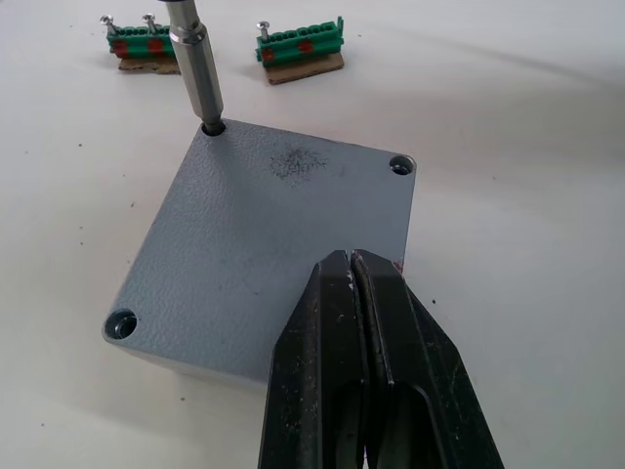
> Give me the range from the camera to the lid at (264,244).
10.5 centimetres
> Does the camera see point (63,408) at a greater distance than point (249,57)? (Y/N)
N
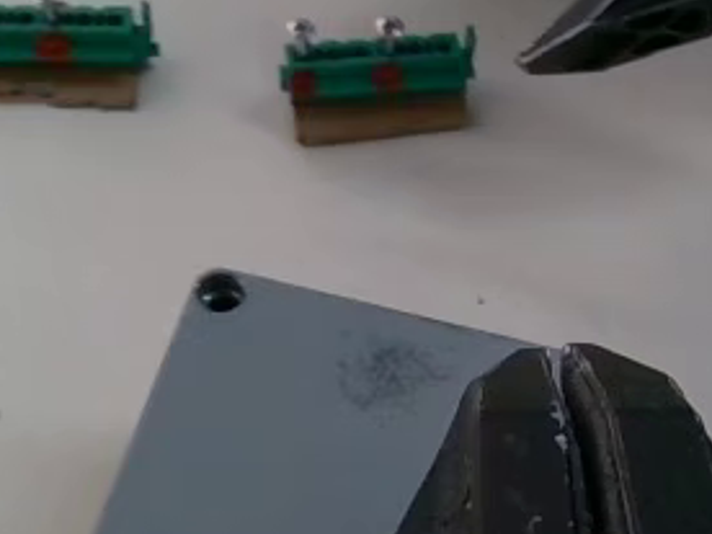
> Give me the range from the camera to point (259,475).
14.8 centimetres
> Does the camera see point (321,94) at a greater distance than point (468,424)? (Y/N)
Y
